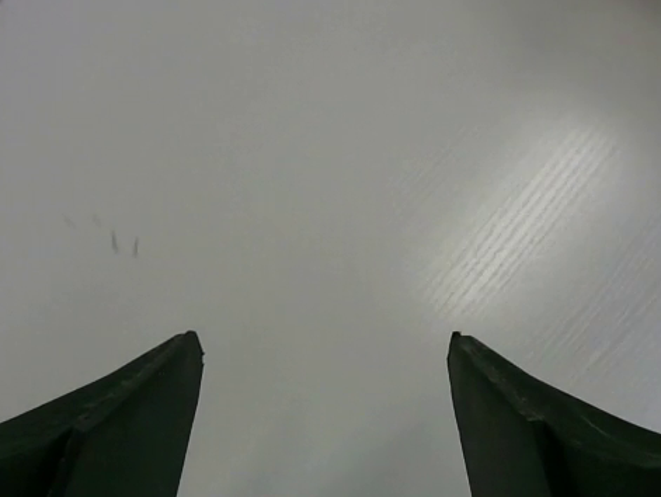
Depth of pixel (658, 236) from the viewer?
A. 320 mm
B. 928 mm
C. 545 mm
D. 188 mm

A

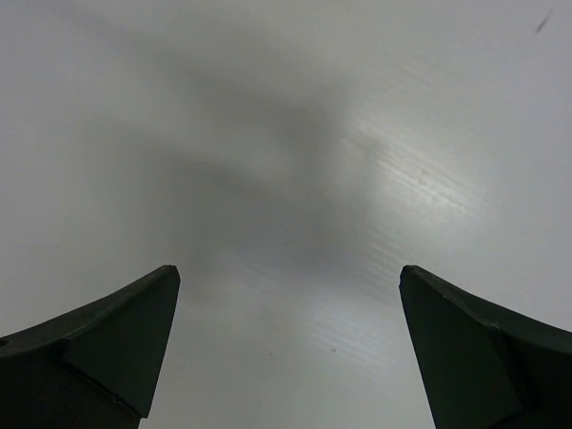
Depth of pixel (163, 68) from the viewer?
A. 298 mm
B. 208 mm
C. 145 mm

B

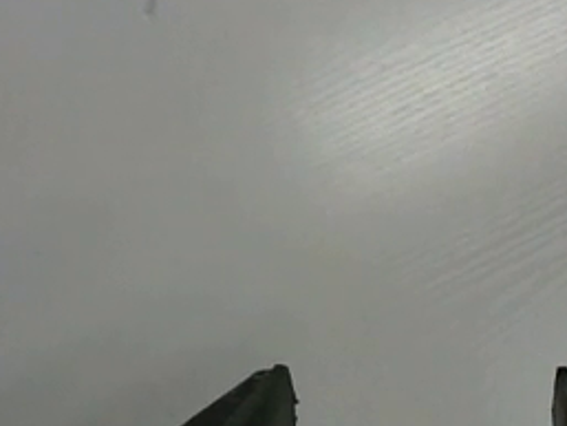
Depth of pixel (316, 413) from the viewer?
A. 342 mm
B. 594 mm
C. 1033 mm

A

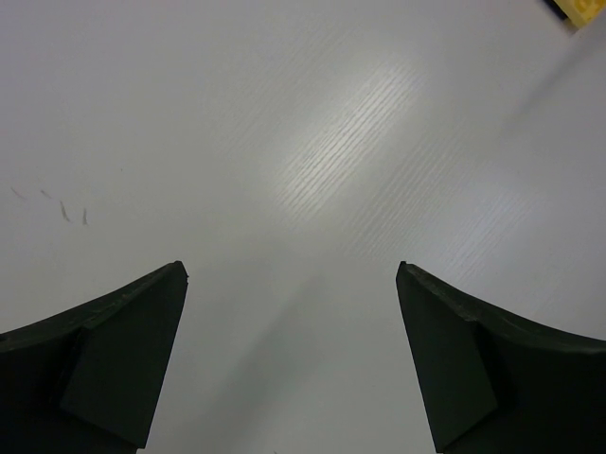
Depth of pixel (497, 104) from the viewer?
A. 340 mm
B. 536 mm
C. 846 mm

A

